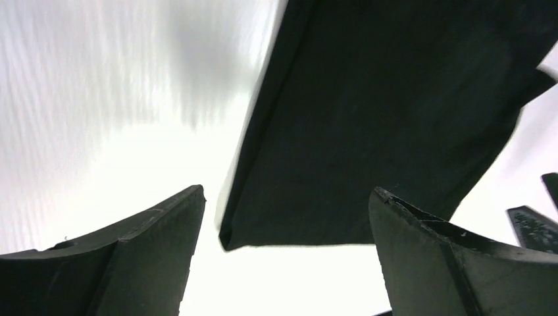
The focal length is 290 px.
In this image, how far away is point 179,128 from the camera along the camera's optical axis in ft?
0.565

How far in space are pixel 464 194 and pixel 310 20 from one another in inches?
11.16

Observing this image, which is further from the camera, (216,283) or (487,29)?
(216,283)

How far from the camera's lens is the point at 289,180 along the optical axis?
8.94 inches

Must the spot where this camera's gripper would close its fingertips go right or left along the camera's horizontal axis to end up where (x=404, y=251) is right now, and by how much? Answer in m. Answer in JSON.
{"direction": "right", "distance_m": 0.044}

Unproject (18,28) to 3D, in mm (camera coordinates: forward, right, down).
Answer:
(122, -115, -56)

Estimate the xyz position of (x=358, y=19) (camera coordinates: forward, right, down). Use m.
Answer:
(0.174, 0.046, -0.085)

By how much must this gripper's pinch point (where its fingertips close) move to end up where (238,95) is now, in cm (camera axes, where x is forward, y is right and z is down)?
(2.6, -2.8, -5.8)

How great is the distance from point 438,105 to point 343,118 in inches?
3.73

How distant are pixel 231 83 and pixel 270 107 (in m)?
0.030

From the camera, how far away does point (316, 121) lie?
8.07 inches

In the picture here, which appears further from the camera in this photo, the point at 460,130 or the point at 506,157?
the point at 506,157

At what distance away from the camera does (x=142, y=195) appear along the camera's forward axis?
0.187 meters

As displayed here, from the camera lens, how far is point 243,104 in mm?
179

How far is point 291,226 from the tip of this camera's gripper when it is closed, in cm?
11.8

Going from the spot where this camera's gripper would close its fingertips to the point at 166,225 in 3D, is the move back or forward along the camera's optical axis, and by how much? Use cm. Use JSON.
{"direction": "back", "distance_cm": 4.5}

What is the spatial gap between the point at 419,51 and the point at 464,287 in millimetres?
181

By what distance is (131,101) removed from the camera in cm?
15.4

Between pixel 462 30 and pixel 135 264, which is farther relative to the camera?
pixel 462 30

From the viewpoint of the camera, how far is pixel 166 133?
17.1cm

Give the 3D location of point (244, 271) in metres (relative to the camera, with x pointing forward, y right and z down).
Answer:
(0.271, -0.038, 0.108)

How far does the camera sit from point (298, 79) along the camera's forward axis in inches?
7.14

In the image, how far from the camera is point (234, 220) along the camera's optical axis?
22.6 cm

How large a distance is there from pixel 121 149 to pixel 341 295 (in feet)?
1.077

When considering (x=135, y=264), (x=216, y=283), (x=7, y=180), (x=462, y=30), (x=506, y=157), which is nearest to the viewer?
(x=135, y=264)

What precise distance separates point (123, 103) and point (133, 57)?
2.5 centimetres

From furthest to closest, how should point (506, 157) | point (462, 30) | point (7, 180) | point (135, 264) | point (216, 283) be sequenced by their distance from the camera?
point (506, 157) → point (216, 283) → point (462, 30) → point (7, 180) → point (135, 264)
